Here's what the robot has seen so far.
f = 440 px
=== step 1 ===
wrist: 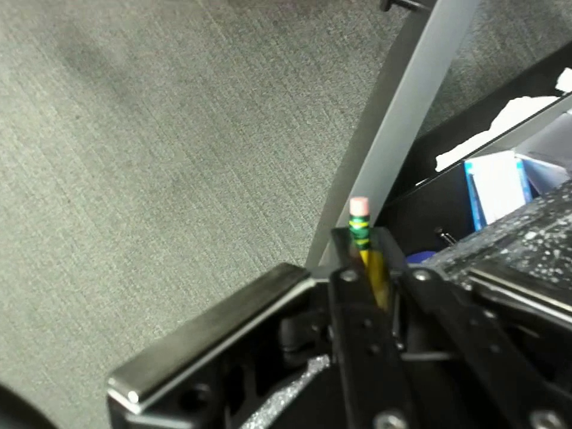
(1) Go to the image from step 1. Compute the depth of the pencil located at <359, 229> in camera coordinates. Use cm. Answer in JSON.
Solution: {"answer_cm": 16.1}
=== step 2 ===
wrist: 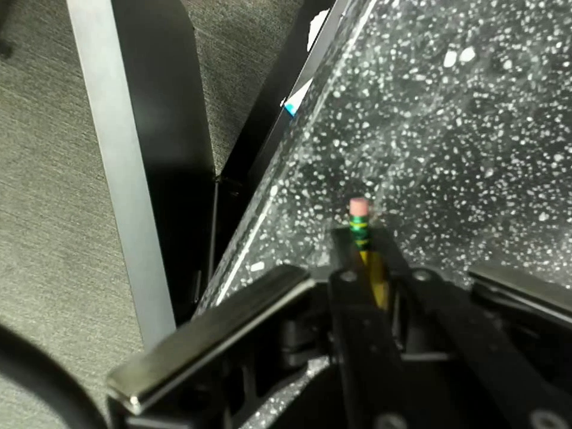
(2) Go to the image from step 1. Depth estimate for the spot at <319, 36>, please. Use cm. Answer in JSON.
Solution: {"answer_cm": 100.5}
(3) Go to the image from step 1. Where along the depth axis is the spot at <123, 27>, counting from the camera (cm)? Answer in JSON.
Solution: {"answer_cm": 107.9}
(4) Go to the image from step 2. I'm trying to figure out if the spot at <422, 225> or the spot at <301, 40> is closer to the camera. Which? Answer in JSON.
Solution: {"answer": "spot at <422, 225>"}
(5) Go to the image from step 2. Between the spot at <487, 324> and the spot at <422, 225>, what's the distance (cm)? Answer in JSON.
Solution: {"answer_cm": 8.8}
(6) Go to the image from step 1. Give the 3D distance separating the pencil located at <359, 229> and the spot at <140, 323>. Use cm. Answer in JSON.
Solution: {"answer_cm": 121.7}
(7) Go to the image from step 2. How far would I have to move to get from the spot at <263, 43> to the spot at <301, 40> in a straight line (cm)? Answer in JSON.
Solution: {"answer_cm": 16.6}
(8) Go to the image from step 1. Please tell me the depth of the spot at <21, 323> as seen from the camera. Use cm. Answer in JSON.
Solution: {"answer_cm": 133.6}
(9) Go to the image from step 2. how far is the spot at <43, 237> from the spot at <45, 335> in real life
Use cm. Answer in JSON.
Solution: {"answer_cm": 26.1}
